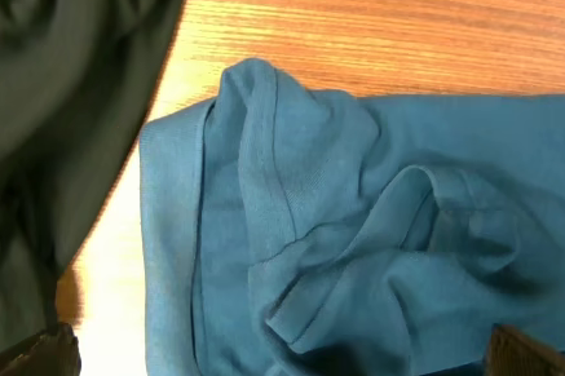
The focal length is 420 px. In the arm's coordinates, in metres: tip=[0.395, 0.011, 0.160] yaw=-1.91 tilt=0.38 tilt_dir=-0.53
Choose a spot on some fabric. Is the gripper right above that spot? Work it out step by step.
Fabric: at (371, 226)
Where the gripper would land: (264, 238)
Gap right in the picture ≈ 0.061 m
Gap up in the picture ≈ 0.005 m
Picture right, in the arm's axes = (cos(yaw), sin(yaw)) = (cos(-1.91), sin(-1.91)) = (-0.333, -0.943)
Picture up, in the arm's axes = (-sin(yaw), cos(yaw)) = (0.943, -0.333)
Move = gap right · picture right + gap up · picture up = 0.061 · (-0.333, -0.943) + 0.005 · (0.943, -0.333) = (-0.016, -0.059) m
Goal = tip + move = (0.395, 0.011) + (-0.016, -0.059) = (0.379, -0.048) m
Length of the move = √((-0.016)² + (-0.059)²) = 0.061 m
Lined up (within 0.02 m)? 0.061 ≥ 0.02, so no
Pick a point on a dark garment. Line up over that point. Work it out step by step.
Dark garment: at (21, 70)
Where the gripper would land: (264, 238)
Gap right in the picture ≈ -0.126 m
Gap up in the picture ≈ 0.088 m
Picture right, in the arm's axes = (cos(yaw), sin(yaw)) = (cos(-1.91), sin(-1.91)) = (-0.333, -0.943)
Picture up, in the arm's axes = (-sin(yaw), cos(yaw)) = (0.943, -0.333)
Move = gap right · picture right + gap up · picture up = -0.126 · (-0.333, -0.943) + 0.088 · (0.943, -0.333) = (0.125, 0.090) m
Goal = tip + move = (0.395, 0.011) + (0.125, 0.090) = (0.520, 0.101) m
Length of the move = √(0.125² + 0.090²) = 0.154 m
Lined up already (within 0.02 m)? 0.154 ≥ 0.02, so no
